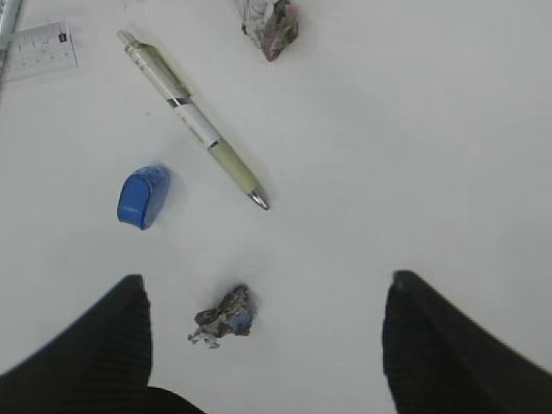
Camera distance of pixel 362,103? It's about 12.7in away.
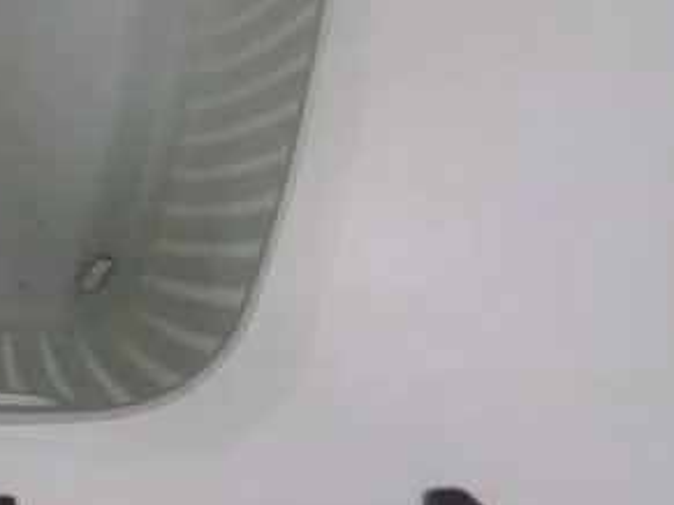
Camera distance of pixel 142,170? It's about 12.8in away.
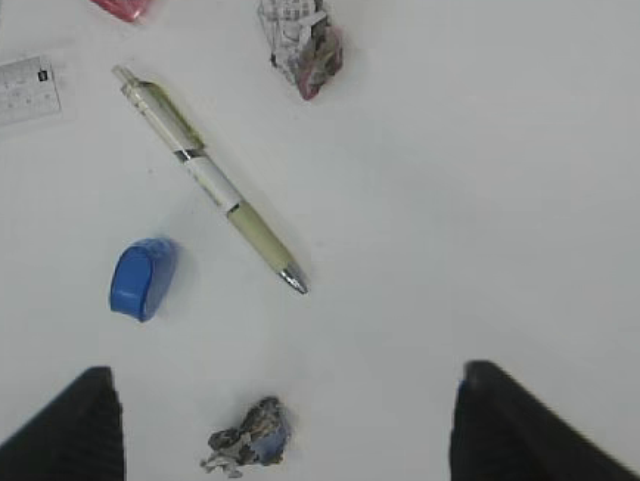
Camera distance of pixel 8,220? It's about 14.9in away.
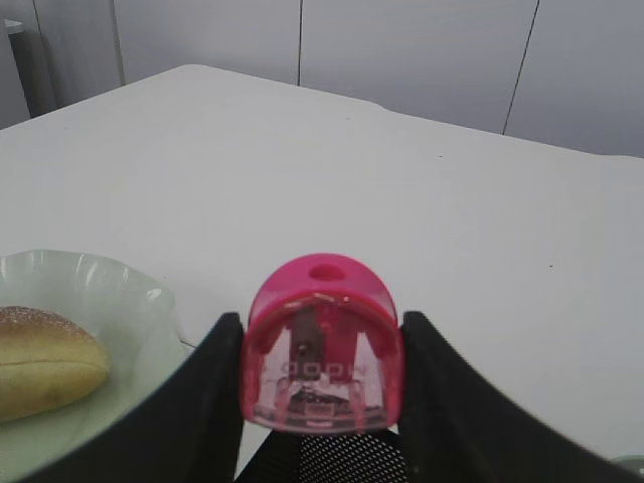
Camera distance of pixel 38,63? It's about 58.7in away.
